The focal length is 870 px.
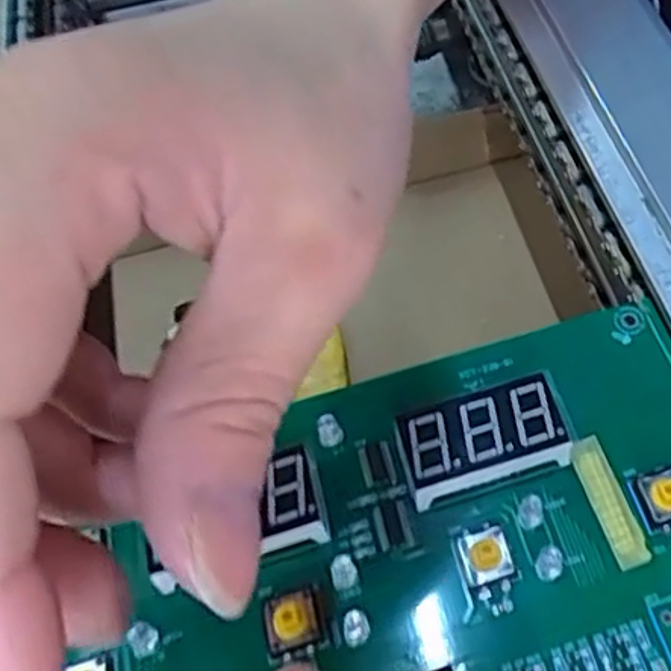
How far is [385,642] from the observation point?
0.196 m

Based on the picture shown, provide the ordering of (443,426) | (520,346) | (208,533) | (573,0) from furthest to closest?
(573,0) → (520,346) → (443,426) → (208,533)

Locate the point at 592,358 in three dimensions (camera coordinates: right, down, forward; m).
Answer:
(0.067, 0.006, 0.222)

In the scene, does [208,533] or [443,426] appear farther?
[443,426]

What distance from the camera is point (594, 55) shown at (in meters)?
0.279

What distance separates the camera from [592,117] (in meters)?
0.254

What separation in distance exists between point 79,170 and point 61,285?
0.048ft

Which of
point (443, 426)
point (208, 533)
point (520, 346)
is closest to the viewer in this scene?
point (208, 533)

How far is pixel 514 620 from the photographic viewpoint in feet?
0.636

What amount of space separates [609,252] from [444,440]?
0.081m

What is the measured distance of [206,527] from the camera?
12.6 cm

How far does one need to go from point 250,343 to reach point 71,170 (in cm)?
3.6

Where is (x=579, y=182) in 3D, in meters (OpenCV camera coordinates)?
(0.075, -0.047, 0.256)

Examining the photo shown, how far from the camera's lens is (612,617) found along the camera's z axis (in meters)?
0.191

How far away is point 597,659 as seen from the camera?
0.614 ft

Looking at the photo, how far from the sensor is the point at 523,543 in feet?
0.662

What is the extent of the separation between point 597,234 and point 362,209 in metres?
0.134

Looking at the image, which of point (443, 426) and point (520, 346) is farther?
point (520, 346)

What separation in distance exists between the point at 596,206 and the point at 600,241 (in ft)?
0.037

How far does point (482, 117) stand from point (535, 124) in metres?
0.097

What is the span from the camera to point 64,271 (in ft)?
0.375

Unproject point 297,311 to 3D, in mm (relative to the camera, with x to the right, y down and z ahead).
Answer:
(-5, -4, 132)
